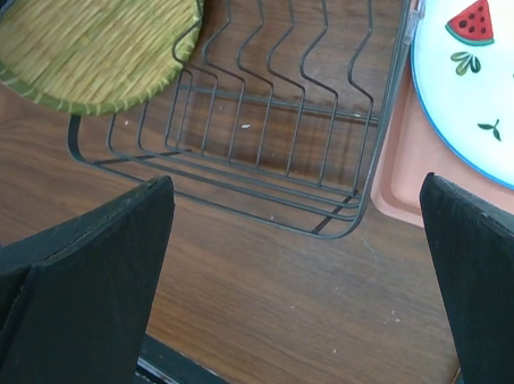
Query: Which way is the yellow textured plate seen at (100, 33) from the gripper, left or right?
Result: Left, as far as I can tell.
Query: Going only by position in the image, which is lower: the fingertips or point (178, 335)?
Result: Point (178, 335) is lower in the image.
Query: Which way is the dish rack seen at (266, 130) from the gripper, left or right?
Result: Left, as far as I can tell.
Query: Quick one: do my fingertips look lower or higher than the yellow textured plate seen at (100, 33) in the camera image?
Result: In the camera image, the fingertips appear lower than the yellow textured plate seen at (100, 33).
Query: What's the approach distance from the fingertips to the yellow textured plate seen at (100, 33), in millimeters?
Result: 189 millimeters or so.
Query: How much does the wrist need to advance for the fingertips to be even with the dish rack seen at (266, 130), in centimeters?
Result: Approximately 18.3 centimeters.
